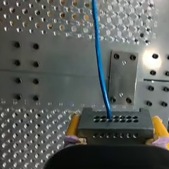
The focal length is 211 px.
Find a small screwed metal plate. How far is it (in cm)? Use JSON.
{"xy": [123, 79], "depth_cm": 39.4}
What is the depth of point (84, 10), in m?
0.36
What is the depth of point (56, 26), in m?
0.36
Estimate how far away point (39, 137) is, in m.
0.41
